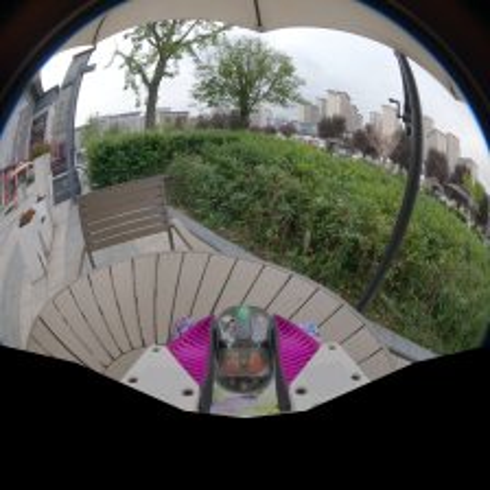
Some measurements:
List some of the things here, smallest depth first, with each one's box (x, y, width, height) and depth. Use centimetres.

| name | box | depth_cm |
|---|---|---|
| floral patterned cloth | [171, 317, 151, 26] | 31.3 |
| brown slatted chair | [79, 175, 111, 94] | 80.3 |

